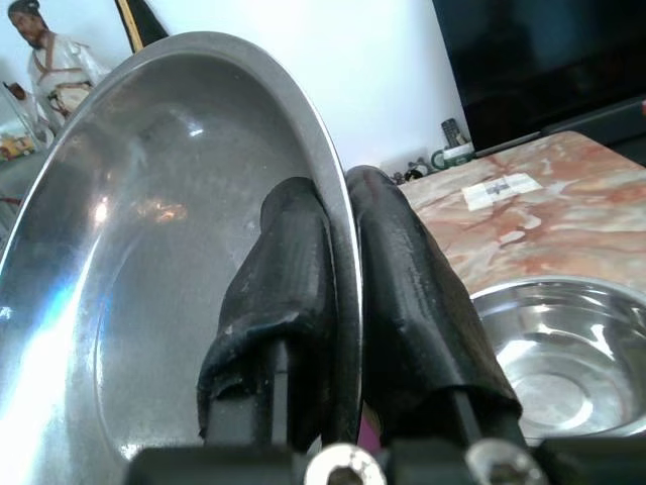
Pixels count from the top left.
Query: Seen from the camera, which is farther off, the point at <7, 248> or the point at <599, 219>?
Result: point at <599, 219>
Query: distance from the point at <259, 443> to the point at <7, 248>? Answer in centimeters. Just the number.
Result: 17.5
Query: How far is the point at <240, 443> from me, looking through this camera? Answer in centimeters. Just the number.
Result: 6.5
